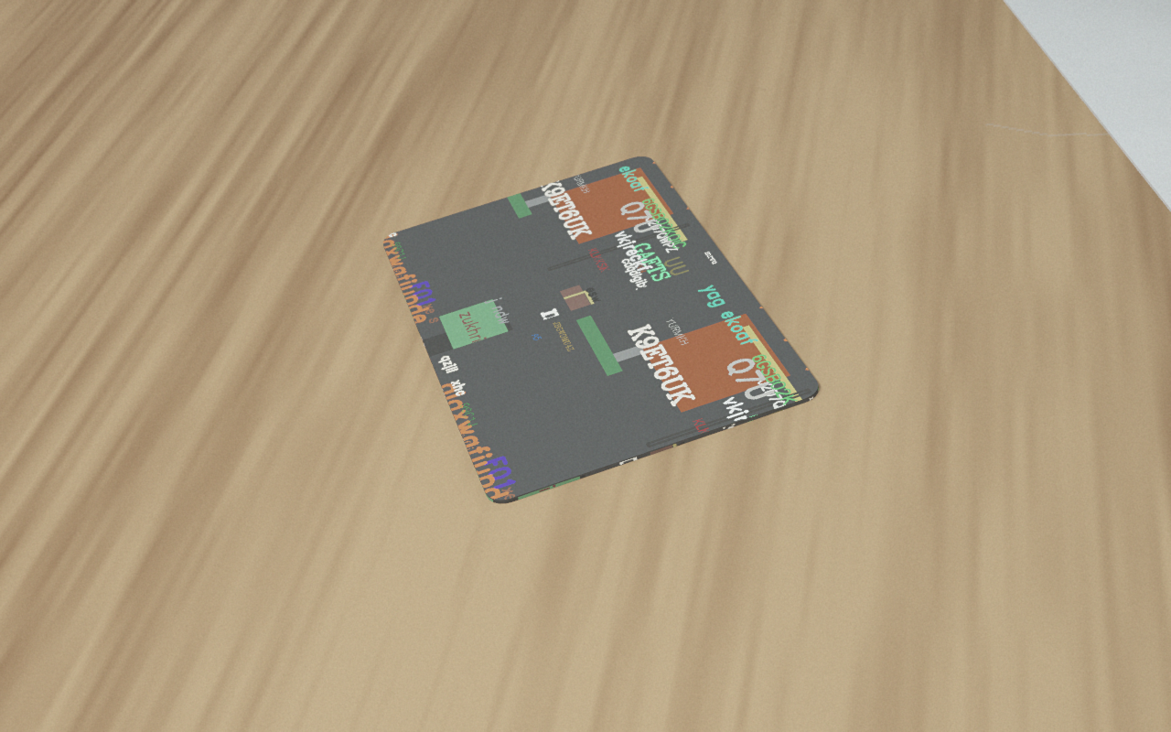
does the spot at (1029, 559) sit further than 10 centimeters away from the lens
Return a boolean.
true
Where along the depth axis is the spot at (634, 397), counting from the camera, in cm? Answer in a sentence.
The distance between the lens and the spot at (634, 397) is 27.2 centimeters.
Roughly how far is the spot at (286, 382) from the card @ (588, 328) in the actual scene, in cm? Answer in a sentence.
distance from the spot at (286, 382) to the card @ (588, 328) is roughly 5.2 centimeters
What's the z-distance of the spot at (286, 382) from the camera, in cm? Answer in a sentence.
The depth of the spot at (286, 382) is 29.5 centimeters.
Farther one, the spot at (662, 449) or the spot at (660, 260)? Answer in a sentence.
Between the spot at (662, 449) and the spot at (660, 260), the greater distance from the camera belongs to the spot at (660, 260).
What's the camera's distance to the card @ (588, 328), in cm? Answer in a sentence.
Relative to the camera, the card @ (588, 328) sits at a depth of 29.0 centimeters.
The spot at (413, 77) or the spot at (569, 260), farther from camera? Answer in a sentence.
In terms of distance to the camera, between the spot at (413, 77) and the spot at (569, 260) the larger belongs to the spot at (413, 77).
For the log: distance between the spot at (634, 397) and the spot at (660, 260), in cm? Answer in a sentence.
Taking depth into account, the spot at (634, 397) and the spot at (660, 260) are 3.9 centimeters apart.
